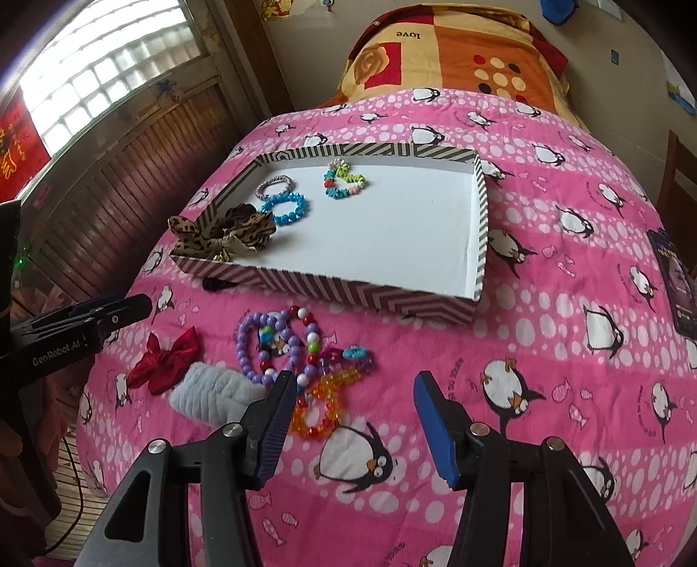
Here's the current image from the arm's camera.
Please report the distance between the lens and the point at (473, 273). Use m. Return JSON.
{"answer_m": 0.21}
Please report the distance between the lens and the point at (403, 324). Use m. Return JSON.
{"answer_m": 0.21}
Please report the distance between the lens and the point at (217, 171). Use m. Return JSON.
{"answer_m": 0.44}
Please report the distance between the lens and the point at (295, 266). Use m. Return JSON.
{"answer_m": 0.26}
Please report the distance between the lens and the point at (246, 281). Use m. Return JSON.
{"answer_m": 0.25}
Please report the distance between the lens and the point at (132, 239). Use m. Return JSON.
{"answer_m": 0.42}
